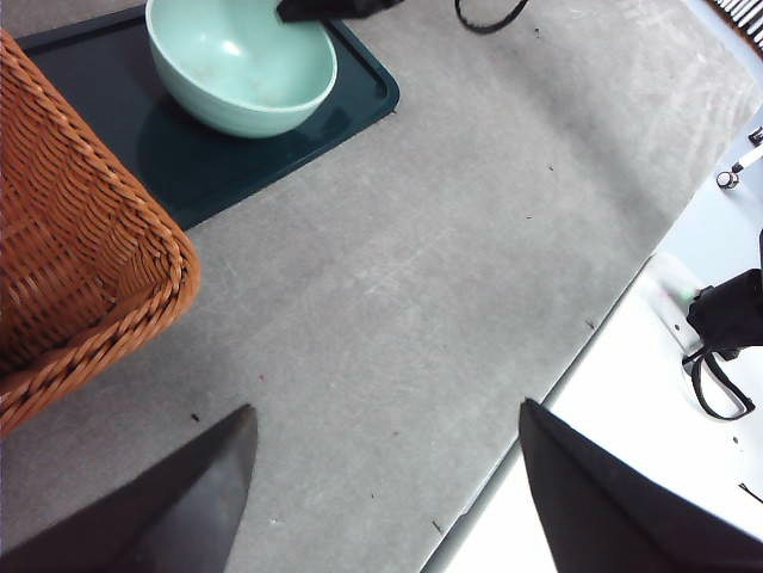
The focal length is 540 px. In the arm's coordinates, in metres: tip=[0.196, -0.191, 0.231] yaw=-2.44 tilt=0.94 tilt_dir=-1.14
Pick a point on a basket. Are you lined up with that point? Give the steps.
Basket: pixel (99, 269)
Where the gripper would land if lowered straight down: (259, 530)
Gap right in the image: about -0.106 m
Gap up in the image: about 0.125 m
Image right, in the arm's axes = (cos(yaw), sin(yaw)) = (cos(-2.44), sin(-2.44)) = (-0.764, -0.645)
Image up, in the arm's axes = (-sin(yaw), cos(yaw)) = (0.645, -0.764)
Move = gap right * image right + gap up * image up = -0.106 * (-0.764, -0.645) + 0.125 * (0.645, -0.764) = (0.162, -0.027) m
Goal = tip + move = (0.196, -0.191) + (0.162, -0.027) = (0.358, -0.218) m
Distance to move = sqrt(0.162^2 + (-0.027)^2) = 0.164 m
Lined up (within 0.02 m)? 0.164 >= 0.02, so no
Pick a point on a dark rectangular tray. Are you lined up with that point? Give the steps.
Dark rectangular tray: pixel (199, 170)
Where the gripper would land if lowered straight down: (259, 530)
Gap right in the image: about -0.069 m
Gap up in the image: about 0.218 m
Image right, in the arm's axes = (cos(yaw), sin(yaw)) = (cos(-2.44), sin(-2.44)) = (-0.764, -0.645)
Image up, in the arm's axes = (-sin(yaw), cos(yaw)) = (0.645, -0.764)
Move = gap right * image right + gap up * image up = -0.069 * (-0.764, -0.645) + 0.218 * (0.645, -0.764) = (0.193, -0.122) m
Goal = tip + move = (0.196, -0.191) + (0.193, -0.122) = (0.389, -0.313) m
Distance to move = sqrt(0.193^2 + (-0.122)^2) = 0.228 m
Lined up (within 0.02 m)? 0.228 >= 0.02, so no
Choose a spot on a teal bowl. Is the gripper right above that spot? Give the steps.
Teal bowl: pixel (250, 74)
Where the gripper would land if lowered straight down: (259, 530)
Gap right in the image: about -0.049 m
Gap up in the image: about 0.311 m
Image right, in the arm's axes = (cos(yaw), sin(yaw)) = (cos(-2.44), sin(-2.44)) = (-0.764, -0.645)
Image up, in the arm's axes = (-sin(yaw), cos(yaw)) = (0.645, -0.764)
Move = gap right * image right + gap up * image up = -0.049 * (-0.764, -0.645) + 0.311 * (0.645, -0.764) = (0.238, -0.206) m
Goal = tip + move = (0.196, -0.191) + (0.238, -0.206) = (0.434, -0.397) m
Distance to move = sqrt(0.238^2 + (-0.206)^2) = 0.315 m
Lined up (within 0.02 m)? 0.315 >= 0.02, so no
